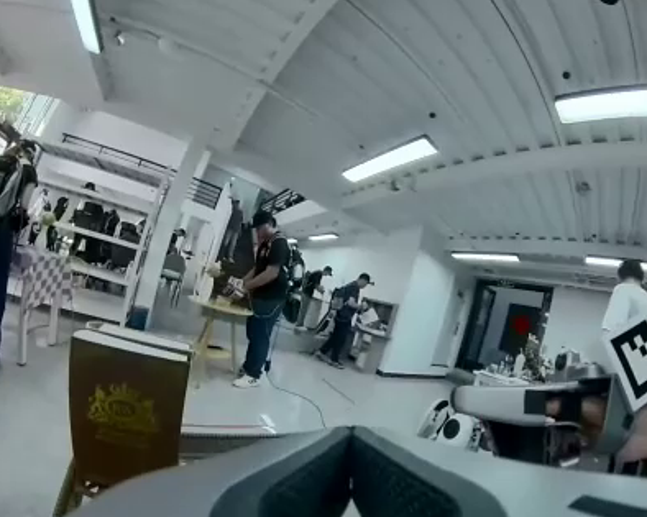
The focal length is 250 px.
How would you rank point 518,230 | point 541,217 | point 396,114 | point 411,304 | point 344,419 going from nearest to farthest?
point 344,419 → point 396,114 → point 541,217 → point 518,230 → point 411,304

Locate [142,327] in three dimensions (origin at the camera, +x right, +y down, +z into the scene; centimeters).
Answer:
(-225.1, 75.4, 263.9)

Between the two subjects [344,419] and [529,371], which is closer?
[344,419]

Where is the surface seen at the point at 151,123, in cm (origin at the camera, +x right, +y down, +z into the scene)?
(-228.4, -187.2, 291.1)

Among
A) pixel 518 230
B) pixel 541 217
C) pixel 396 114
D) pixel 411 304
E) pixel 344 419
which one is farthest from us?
pixel 411 304

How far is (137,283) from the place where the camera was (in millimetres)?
2825

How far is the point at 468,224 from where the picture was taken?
357.8 centimetres

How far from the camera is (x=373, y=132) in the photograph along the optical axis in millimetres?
2552

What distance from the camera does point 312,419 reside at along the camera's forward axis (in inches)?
70.55

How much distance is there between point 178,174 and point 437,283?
4.470m

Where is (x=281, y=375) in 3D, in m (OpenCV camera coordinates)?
(-0.514, 1.347, 2.673)

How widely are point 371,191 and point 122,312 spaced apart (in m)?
3.577

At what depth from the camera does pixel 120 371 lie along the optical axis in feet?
0.776

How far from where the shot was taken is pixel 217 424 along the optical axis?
137.4 cm

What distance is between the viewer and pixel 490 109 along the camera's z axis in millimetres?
1696

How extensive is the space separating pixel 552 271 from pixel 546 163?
3.018 meters

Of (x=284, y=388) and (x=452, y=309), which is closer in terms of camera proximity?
(x=284, y=388)

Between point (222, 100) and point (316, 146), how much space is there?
1231mm

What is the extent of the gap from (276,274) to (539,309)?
479.6 centimetres

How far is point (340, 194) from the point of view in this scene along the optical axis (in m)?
4.244

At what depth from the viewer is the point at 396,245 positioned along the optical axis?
14.543 feet

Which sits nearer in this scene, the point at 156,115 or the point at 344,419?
the point at 344,419

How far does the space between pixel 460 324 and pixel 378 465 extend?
5.323 meters
